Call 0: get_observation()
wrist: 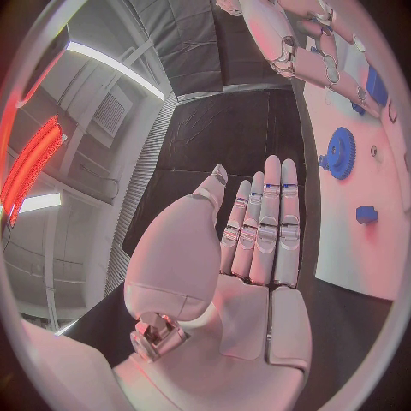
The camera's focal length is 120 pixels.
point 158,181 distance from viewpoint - 1072 mm
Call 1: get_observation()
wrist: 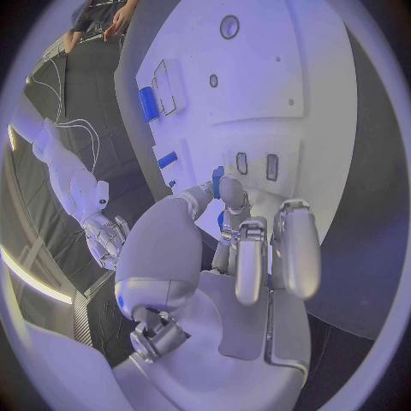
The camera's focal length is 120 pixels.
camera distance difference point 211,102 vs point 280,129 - 31 mm
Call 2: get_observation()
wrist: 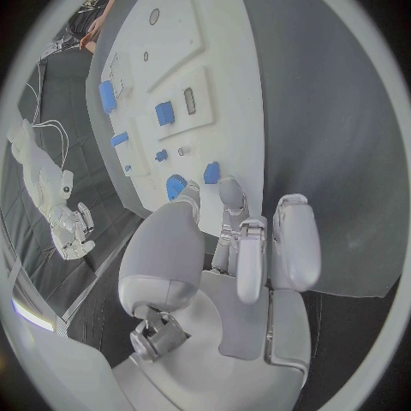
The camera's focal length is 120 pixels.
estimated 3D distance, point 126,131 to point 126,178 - 226 mm
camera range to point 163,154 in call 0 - 1145 mm
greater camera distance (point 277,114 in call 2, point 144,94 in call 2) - point 144,94 in call 2
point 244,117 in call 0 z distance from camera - 824 mm
